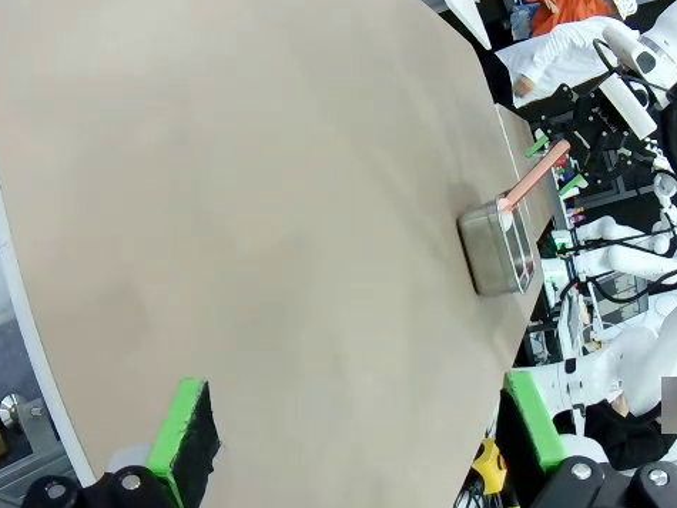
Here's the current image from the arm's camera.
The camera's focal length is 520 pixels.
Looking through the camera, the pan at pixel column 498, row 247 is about 58.4 cm away.
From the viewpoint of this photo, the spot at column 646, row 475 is 8.9 cm away.
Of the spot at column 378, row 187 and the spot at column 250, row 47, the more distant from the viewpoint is the spot at column 378, row 187.
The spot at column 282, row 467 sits 24.8 cm from the camera.
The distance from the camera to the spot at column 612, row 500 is 9.1 cm.
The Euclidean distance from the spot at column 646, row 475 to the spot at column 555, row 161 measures 59.8 cm.
